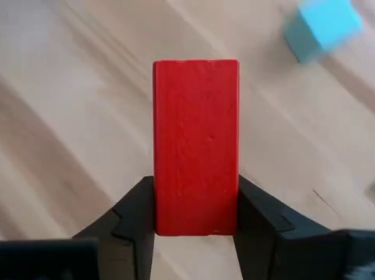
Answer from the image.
estimated width of the red block at (196, 134) ... 2.9 centimeters
the red block at (196, 134) estimated length ... 6.1 centimeters
